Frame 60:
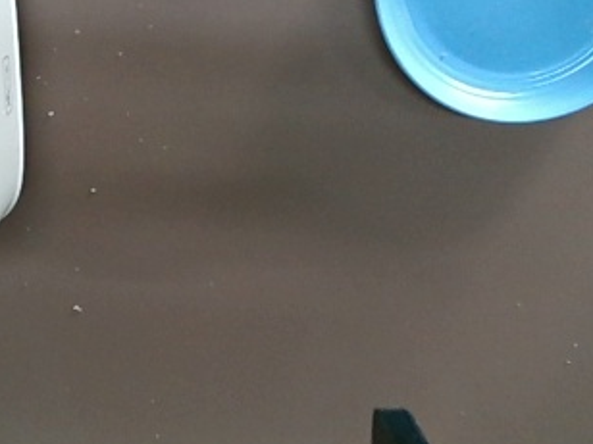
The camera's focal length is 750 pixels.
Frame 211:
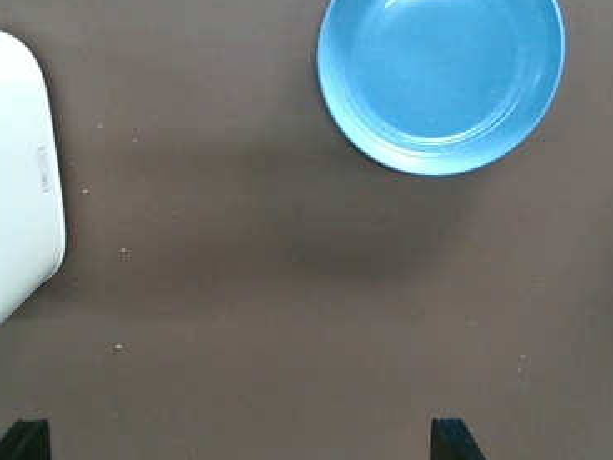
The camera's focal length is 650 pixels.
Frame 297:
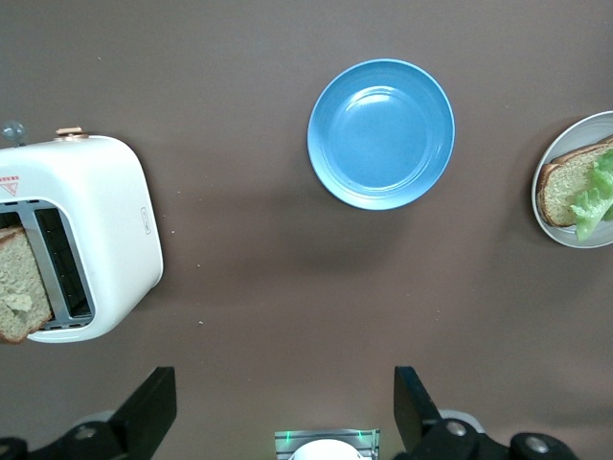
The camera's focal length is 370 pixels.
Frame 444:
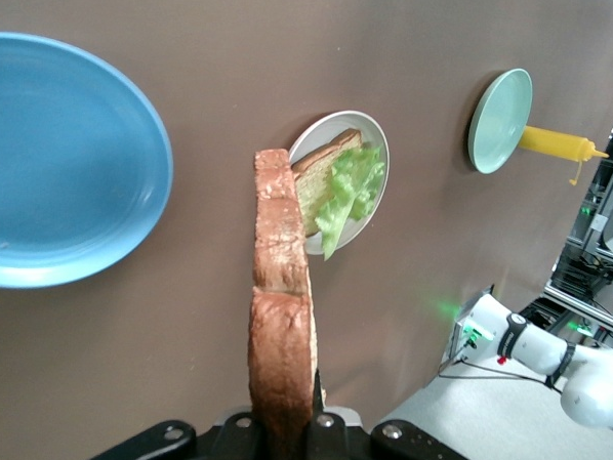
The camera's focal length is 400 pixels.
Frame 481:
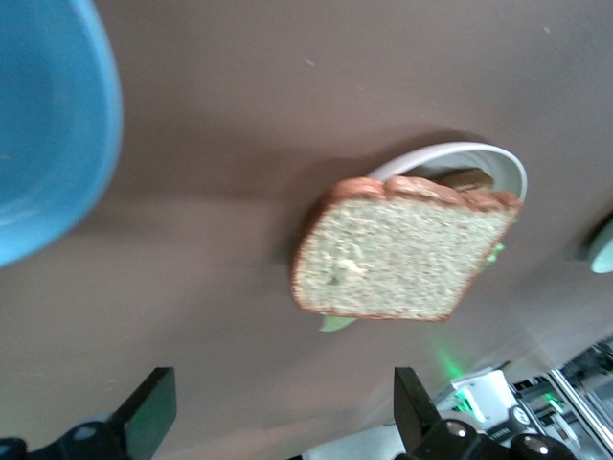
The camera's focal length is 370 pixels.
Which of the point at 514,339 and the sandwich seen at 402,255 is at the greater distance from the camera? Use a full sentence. Measured from the camera, the farther of the point at 514,339 and the sandwich seen at 402,255 is the point at 514,339.
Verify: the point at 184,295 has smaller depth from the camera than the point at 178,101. No.
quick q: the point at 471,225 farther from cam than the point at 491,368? No.
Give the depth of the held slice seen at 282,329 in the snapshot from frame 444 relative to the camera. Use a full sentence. The z-distance from the camera to the held slice seen at 282,329 in the snapshot from frame 444 is 11.5 cm.
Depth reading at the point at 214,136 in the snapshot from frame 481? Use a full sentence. Measured from the camera, the point at 214,136 in the snapshot from frame 481 is 19.7 cm away.
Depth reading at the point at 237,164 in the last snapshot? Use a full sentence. The point at 237,164 in the last snapshot has a depth from the camera of 21.5 cm.
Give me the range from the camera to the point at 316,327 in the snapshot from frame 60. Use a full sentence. Judging by eye, the point at 316,327 in the snapshot from frame 60 is 60.0 cm from the camera.
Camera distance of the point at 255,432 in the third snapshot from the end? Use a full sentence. The point at 255,432 in the third snapshot from the end has a depth from the camera of 68.3 cm.
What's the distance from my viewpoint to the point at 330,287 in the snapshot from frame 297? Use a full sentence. The camera's distance to the point at 330,287 in the snapshot from frame 297 comes out to 59.4 cm.
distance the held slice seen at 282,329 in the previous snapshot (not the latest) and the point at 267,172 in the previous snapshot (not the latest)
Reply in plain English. Straight-line distance, the held slice seen at 282,329 in the previous snapshot (not the latest) to the point at 267,172 in the previous snapshot (not the latest): 7.2 cm.
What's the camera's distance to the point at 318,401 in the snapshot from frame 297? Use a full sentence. The picture puts the point at 318,401 in the snapshot from frame 297 at a depth of 66.3 cm.
